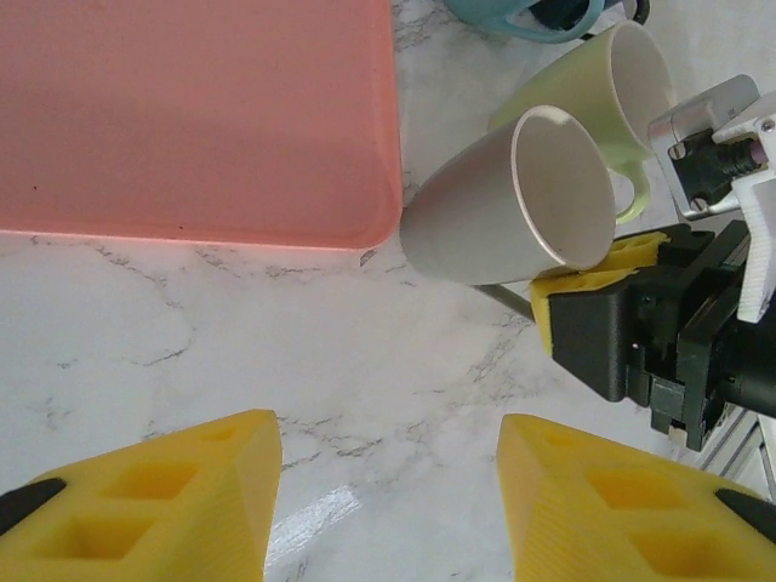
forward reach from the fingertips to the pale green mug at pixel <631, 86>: 280 mm
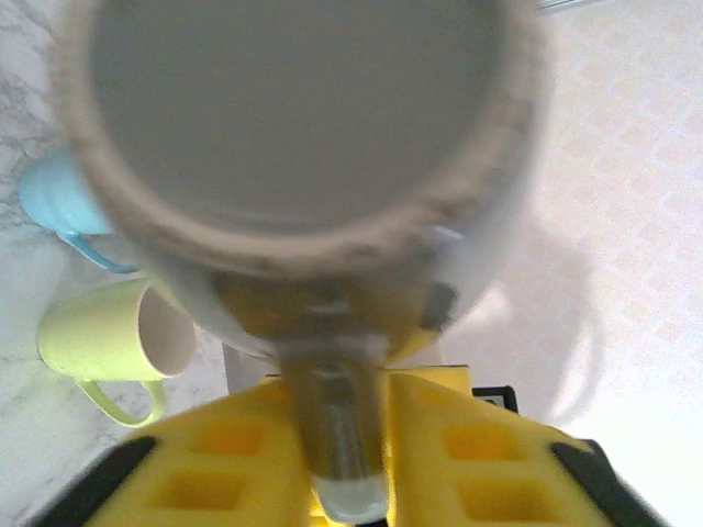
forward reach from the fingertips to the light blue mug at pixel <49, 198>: 241 mm
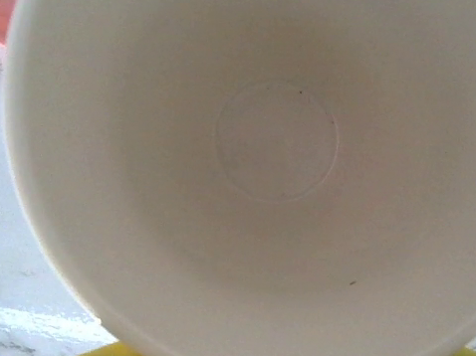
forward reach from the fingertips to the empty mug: 67 mm
